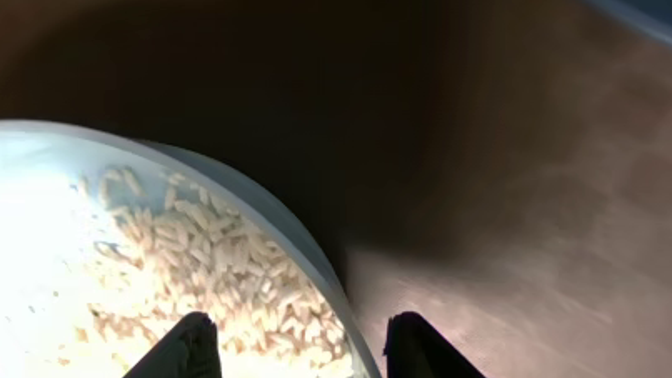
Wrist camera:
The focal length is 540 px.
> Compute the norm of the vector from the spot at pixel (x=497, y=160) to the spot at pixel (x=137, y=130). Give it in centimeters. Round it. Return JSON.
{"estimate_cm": 8}
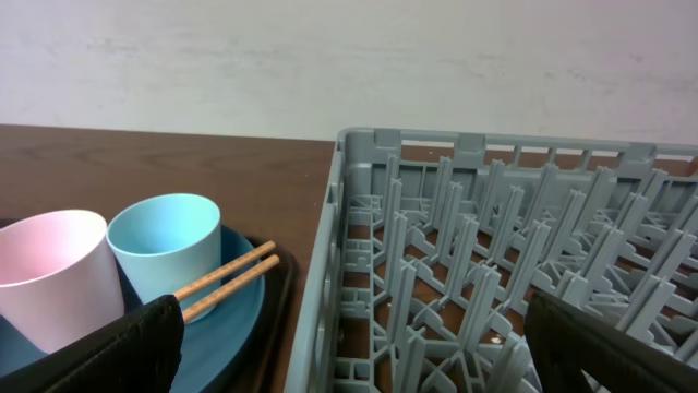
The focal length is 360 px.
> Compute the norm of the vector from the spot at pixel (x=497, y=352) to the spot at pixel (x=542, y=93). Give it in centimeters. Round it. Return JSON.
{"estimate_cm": 43}
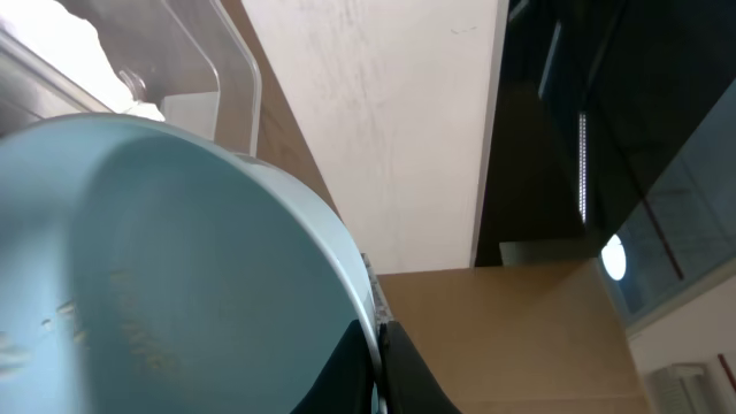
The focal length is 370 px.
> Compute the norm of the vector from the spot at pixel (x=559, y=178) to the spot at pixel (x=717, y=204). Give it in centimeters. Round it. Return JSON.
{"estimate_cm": 146}
